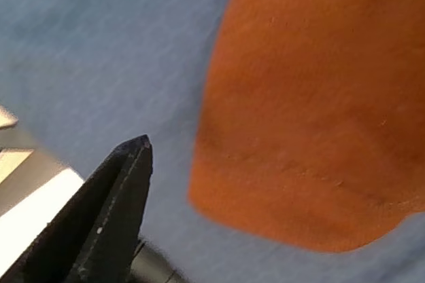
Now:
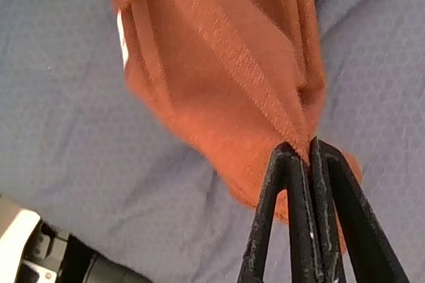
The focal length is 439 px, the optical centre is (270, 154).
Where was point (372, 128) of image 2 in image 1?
out of view
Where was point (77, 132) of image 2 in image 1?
out of view
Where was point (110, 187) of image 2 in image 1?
out of view
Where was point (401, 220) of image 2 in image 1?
out of view
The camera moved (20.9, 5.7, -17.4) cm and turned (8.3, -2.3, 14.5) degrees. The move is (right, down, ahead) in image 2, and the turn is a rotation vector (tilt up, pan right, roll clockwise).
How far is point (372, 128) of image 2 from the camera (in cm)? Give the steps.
In image 1: out of view, so can't triangulate
Estimated depth ≈ 27.9 cm
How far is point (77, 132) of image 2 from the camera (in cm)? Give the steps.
In image 1: out of view, so can't triangulate
Estimated depth ≈ 30.7 cm
